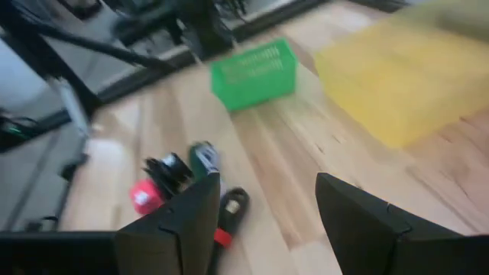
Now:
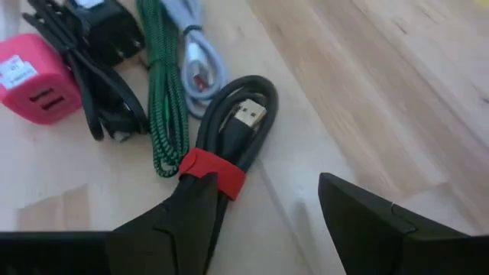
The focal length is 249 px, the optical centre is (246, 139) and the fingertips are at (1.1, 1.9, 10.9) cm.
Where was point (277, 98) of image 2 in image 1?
[249, 199]
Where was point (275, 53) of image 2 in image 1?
[253, 174]
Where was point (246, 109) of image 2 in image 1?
[230, 206]
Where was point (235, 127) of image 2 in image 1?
[225, 214]
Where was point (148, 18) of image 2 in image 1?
[194, 164]
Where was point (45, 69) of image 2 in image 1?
[152, 194]
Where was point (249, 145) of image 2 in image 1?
[233, 222]
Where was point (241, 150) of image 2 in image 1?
[229, 225]
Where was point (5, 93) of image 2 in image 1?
[137, 206]
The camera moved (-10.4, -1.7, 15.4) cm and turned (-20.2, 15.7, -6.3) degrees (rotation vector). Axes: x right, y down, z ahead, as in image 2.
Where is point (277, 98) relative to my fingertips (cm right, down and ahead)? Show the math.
In image 1: (249, 199)
Lens distortion: small
Corrected for the turn = (249, 199) rotated by (20.2, -15.7, 6.3) degrees = (177, 106)
Shift in x = 177 - 277 = -100 px
Pixels from centre = 177 - 246 = -69 px
Depth = (focal length * move right - pixels from centre * move ahead) / shift = (249 * (-10.4) - (-69) * 15.4) / (-100) = (-2589.6 - (-1062.6)) / (-100) = -1527 / (-100) = 15.3 cm
Right of the camera = (x - centre x) * depth / focal length = (277 - 246) * 15.3 / 249 = 1.9 cm
Down from the camera = (y - centre y) * depth / focal length = (98 - 139) * 15.3 / 249 = -2.5 cm
From the fingertips = (right, down, depth) - fingertips = (1.9, -2.5, 15.3) - (1.1, 1.9, 10.9) = (0.8, -4.4, 4.4) cm
Between the fingers? no
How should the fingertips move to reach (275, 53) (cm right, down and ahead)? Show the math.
In image 1: (253, 174)
Lens distortion: small
Corrected for the turn = (253, 174) rotated by (20.2, -15.7, 6.3) degrees = (183, 81)
Shift in x = 183 - 275 = -92 px
Pixels from centre = 183 - 246 = -63 px
Depth = (focal length * move right - pixels from centre * move ahead) / shift = (249 * (-10.4) - (-63) * 15.4) / (-92) = (-2589.6 - (-970.2)) / (-92) = -1619.4 / (-92) = 17.6 cm
Right of the camera = (x - centre x) * depth / focal length = (275 - 246) * 17.6 / 249 = 2.0 cm
Down from the camera = (y - centre y) * depth / focal length = (53 - 139) * 17.6 / 249 = -6.1 cm
From the fingertips = (right, down, depth) - fingertips = (2.0, -6.1, 17.6) - (1.1, 1.9, 10.9) = (0.9, -8.0, 6.7) cm
Between the fingers? no
